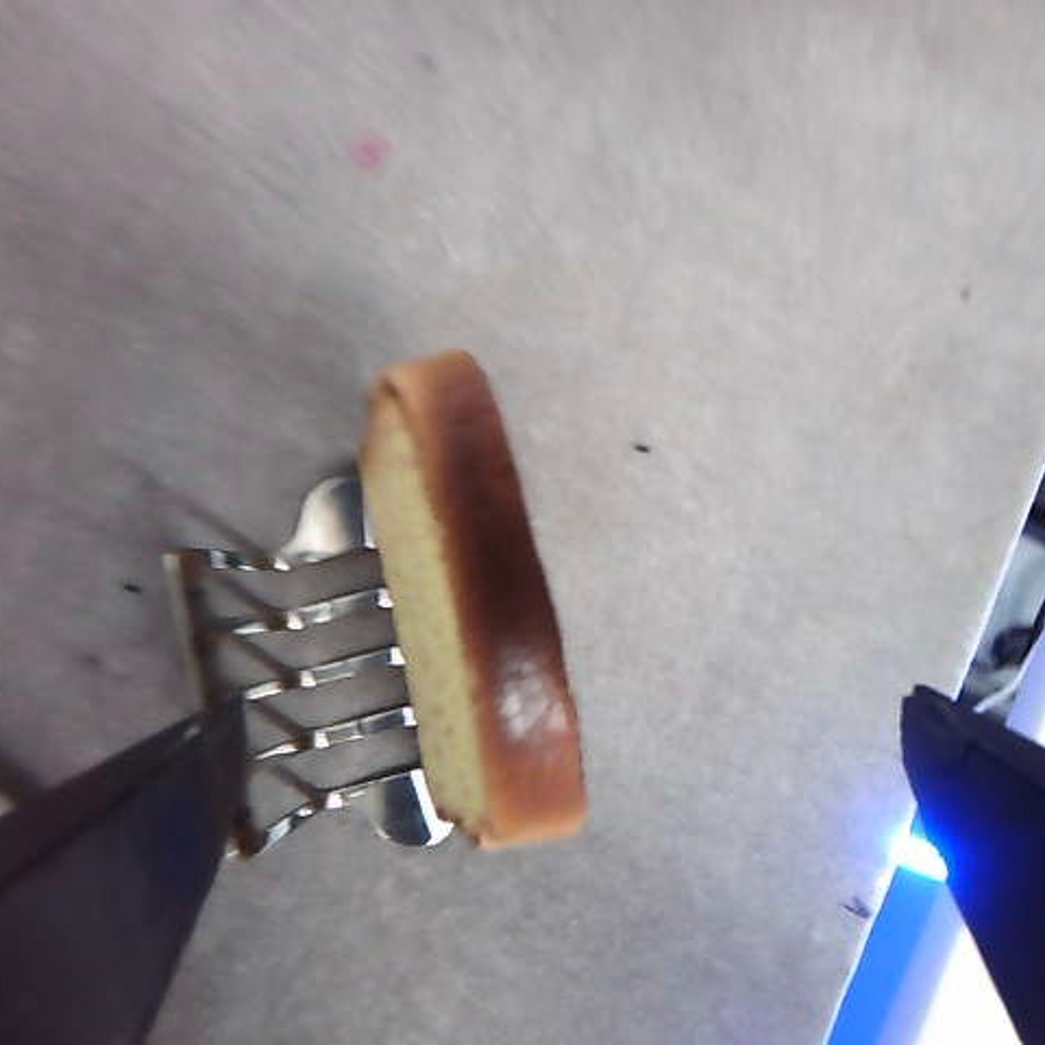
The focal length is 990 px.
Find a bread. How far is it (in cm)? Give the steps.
Location: (475, 615)
Endpoints: (419, 361), (521, 840)
Apparent span = sqrt((521 - 419)**2 + (840 - 361)**2) = 490 px
True span ~ 9.4 cm
Depth = focal length * true span / apparent span = 990 * 9.4 / 490 = 19.0 cm
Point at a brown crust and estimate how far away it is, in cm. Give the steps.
Location: (523, 706)
Endpoints: (429, 359), (535, 839)
Apparent span = sqrt((535 - 429)**2 + (839 - 359)**2) = 492 px
True span ~ 9.5 cm
Depth = focal length * true span / apparent span = 990 * 9.5 / 492 = 19.1 cm
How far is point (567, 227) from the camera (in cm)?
32.9
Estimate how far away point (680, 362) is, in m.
0.328
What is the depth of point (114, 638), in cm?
30.2
